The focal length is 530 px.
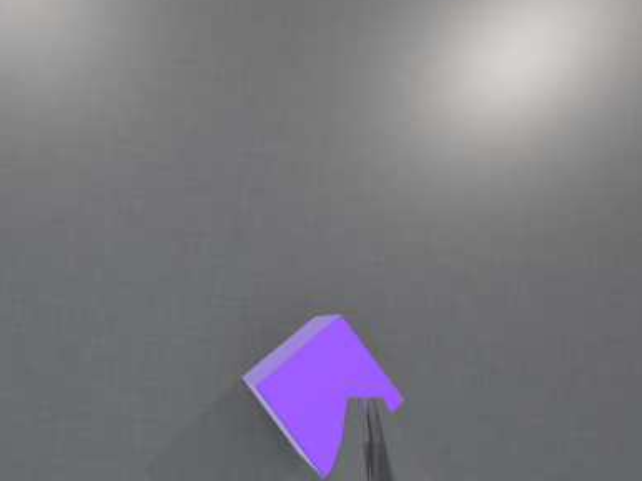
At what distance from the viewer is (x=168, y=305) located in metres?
0.243

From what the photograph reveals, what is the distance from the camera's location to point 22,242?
0.759ft

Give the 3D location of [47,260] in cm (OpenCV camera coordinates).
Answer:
(-11.8, 0.8, 23.3)

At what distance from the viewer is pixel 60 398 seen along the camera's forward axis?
0.743 feet

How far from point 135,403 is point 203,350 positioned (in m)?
0.035

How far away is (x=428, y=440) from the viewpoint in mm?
265

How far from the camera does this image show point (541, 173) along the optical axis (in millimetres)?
307

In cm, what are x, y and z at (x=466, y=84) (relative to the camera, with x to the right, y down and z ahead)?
(8.5, -9.1, 30.4)

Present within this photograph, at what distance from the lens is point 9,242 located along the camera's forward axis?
23.0 cm

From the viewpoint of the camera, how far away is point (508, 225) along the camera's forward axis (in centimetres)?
29.6

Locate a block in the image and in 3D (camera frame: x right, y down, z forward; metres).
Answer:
[318,386], at (-0.001, 0.057, 0.211)

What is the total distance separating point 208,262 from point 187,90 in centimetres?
8.6

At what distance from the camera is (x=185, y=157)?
255 mm

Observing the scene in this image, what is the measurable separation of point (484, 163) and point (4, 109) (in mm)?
243

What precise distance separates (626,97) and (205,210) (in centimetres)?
27.5
